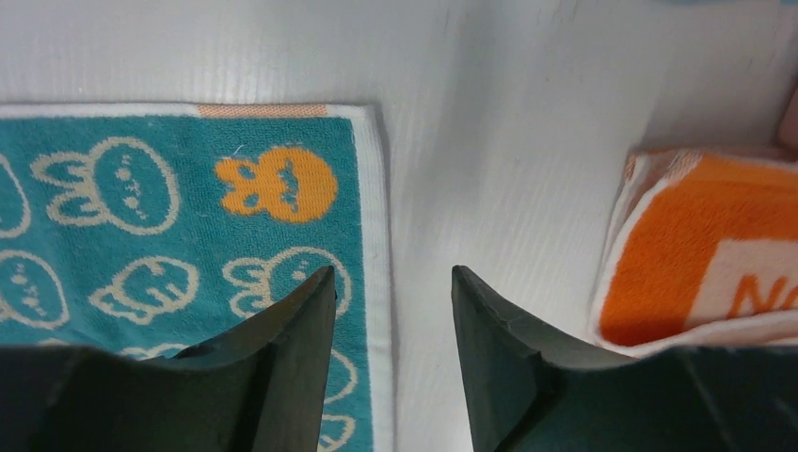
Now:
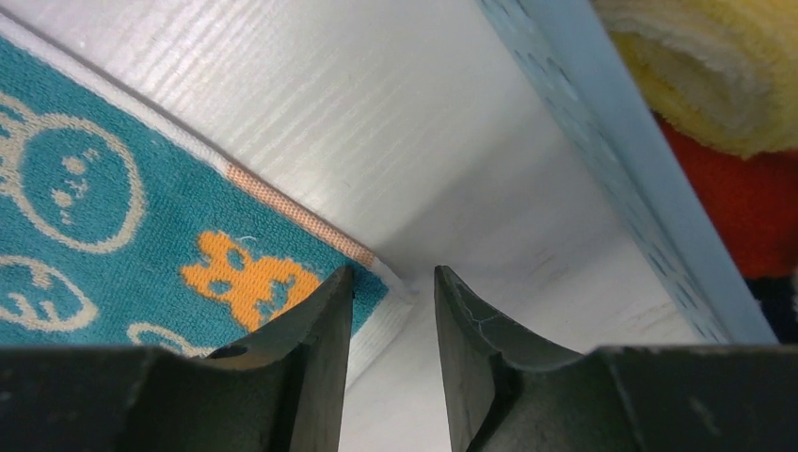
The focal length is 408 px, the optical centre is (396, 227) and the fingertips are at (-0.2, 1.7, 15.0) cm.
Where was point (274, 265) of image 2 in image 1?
[270, 159]
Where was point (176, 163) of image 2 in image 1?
[169, 127]
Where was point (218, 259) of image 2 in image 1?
[237, 180]
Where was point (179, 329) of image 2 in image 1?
[250, 252]
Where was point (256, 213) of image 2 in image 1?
[233, 127]
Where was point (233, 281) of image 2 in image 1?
[256, 190]
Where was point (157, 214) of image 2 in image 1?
[182, 171]
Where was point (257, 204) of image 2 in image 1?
[230, 121]
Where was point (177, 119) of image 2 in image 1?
[155, 99]
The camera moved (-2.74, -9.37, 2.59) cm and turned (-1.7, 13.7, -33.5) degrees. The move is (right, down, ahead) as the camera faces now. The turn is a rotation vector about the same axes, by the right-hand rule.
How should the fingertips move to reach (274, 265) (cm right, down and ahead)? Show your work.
In image 1: (270, 159)
Lens distortion: small
Corrected for the turn = (270, 159) rotated by (1.7, -13.7, 33.5) degrees = (228, 46)
Shift in y = 46 − 265 = -219 px
Pixels from centre = 46 − 227 = -181 px
Depth = (focal length × move down − pixels from centre × move ahead) ÷ shift = (408 × (-9.37) − (-181) × 2.59) ÷ (-219) = (-3822.96 − (-468.79)) ÷ (-219) = -3354.17 ÷ (-219) = 15.3 cm
Right of the camera = (x − centre x) × depth ÷ focal length = (274 − 396) × 15.3 ÷ 408 = -4.6 cm
Down from the camera = (y − centre y) × depth ÷ focal length = (265 − 227) × 15.3 ÷ 408 = 1.4 cm
Offset = (right, down, depth) − fingertips = (-4.6, 1.4, 15.3) − (-0.2, 1.7, 15.0) = (-4.4, -0.3, 0.3) cm
Would the fingertips close on that exact spot? maybe
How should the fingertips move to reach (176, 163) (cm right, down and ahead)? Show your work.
In image 1: (169, 127)
Lens distortion: small
Corrected for the turn = (169, 127) rotated by (1.7, -13.7, 33.5) degrees = (143, -61)
Shift in y = -61 − 163 = -224 px
Pixels from centre = -61 − 227 = -288 px
Depth = (focal length × move down − pixels from centre × move ahead) ÷ shift = (408 × (-9.37) − (-288) × 2.59) ÷ (-224) = (-3822.96 − (-745.92)) ÷ (-224) = -3077.04 ÷ (-224) = 13.7 cm
Right of the camera = (x − centre x) × depth ÷ focal length = (176 − 396) × 13.7 ÷ 408 = -7.4 cm
Down from the camera = (y − centre y) × depth ÷ focal length = (163 − 227) × 13.7 ÷ 408 = -2.1 cm
Offset = (right, down, depth) − fingertips = (-7.4, -2.1, 13.7) − (-0.2, 1.7, 15.0) = (-7.2, -3.8, -1.3) cm
Would the fingertips close on that exact spot? no
